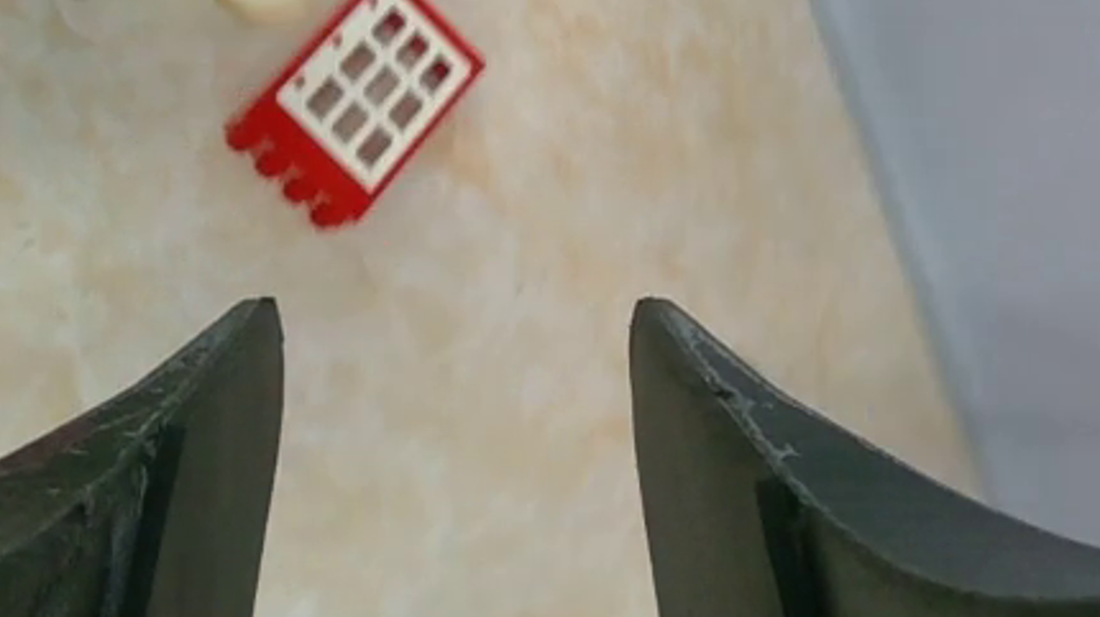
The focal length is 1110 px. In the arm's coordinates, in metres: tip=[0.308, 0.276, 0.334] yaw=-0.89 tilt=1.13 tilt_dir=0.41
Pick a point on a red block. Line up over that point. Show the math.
Red block: pixel (354, 96)
Spot straight below the gripper: (57, 354)
Offset right in the image ≈ 0.102 m
Offset up in the image ≈ 0.107 m
Image right, in the arm's axes = (cos(yaw), sin(yaw)) = (cos(-0.89), sin(-0.89)) = (0.629, -0.777)
Image up, in the arm's axes = (-sin(yaw), cos(yaw)) = (0.777, 0.629)
Move = offset right × image right + offset up × image up = 0.102 × (0.629, -0.777) + 0.107 × (0.777, 0.629) = (0.147, -0.012) m
Goal = tip + move = (0.308, 0.276) + (0.147, -0.012) = (0.455, 0.264) m
Length of the move = √(0.147² + (-0.012)²) = 0.147 m
Lined up before the move (within 0.02 m)? 0.147 ≥ 0.02, so no
